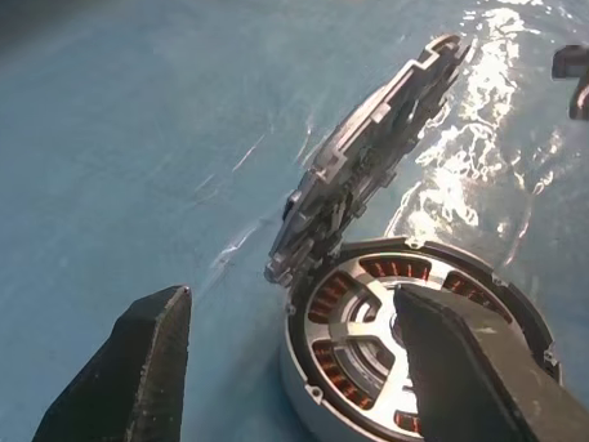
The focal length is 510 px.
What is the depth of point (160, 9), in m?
0.455
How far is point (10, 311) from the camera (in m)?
0.217
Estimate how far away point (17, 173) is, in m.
0.285
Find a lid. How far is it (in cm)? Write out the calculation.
Pixel: (355, 161)
Edge pixels: (266, 271), (459, 38)
Size in the image = √((459 − 266)² + (271 − 38)²) = 303 px
Actual size ≈ 9.0 cm
Distance = focal length × actual size ÷ size in the image = 510 × 9.0 ÷ 303 = 15.1 cm
